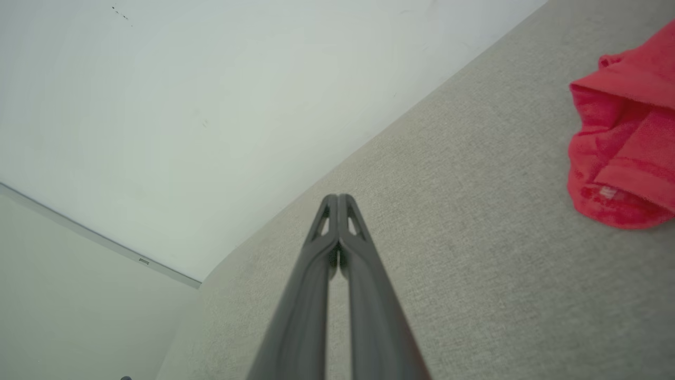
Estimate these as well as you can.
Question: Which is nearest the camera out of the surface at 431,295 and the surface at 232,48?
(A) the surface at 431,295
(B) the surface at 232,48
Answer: (A)

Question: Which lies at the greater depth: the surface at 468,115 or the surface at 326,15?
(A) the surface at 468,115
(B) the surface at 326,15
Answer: (B)

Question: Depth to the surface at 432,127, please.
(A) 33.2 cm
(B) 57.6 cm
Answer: (A)

